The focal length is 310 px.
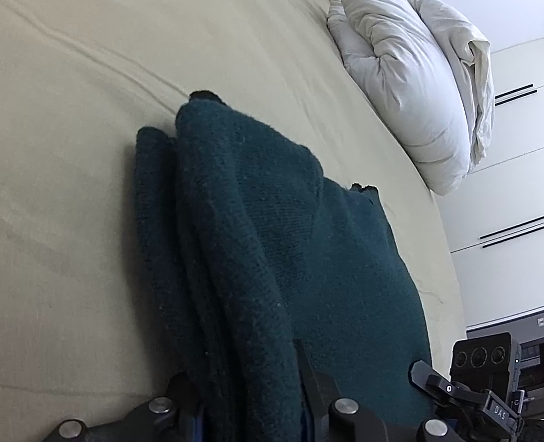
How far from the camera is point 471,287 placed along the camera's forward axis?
5.323 feet

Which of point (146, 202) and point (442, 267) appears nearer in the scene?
point (146, 202)

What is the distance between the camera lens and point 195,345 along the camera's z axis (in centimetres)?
8.1

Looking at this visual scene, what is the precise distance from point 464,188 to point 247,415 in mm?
2153

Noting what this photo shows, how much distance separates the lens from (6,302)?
0.059 metres

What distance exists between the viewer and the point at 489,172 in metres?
1.663

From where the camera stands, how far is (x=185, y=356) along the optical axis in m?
0.080

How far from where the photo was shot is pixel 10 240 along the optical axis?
6.5 cm

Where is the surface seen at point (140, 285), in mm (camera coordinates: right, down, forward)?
(-45, 21, 96)

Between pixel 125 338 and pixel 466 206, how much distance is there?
2.134 meters

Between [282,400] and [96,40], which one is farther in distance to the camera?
[96,40]

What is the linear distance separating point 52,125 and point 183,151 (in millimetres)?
53

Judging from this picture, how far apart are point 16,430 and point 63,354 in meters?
0.029

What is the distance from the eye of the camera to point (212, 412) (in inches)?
2.82

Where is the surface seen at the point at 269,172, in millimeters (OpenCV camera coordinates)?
(-1, -20, 129)

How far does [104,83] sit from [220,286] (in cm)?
10.6

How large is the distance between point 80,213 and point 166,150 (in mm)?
41

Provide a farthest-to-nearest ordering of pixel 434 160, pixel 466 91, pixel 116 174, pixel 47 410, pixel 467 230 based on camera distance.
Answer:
pixel 467 230, pixel 434 160, pixel 466 91, pixel 116 174, pixel 47 410

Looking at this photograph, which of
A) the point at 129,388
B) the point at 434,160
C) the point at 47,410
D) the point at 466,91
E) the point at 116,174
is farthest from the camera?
the point at 434,160

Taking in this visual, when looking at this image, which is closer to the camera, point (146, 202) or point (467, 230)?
point (146, 202)

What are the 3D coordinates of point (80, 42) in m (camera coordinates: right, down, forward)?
(-0.087, -0.091, 0.108)

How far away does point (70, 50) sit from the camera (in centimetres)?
10.2

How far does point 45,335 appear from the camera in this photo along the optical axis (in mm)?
64
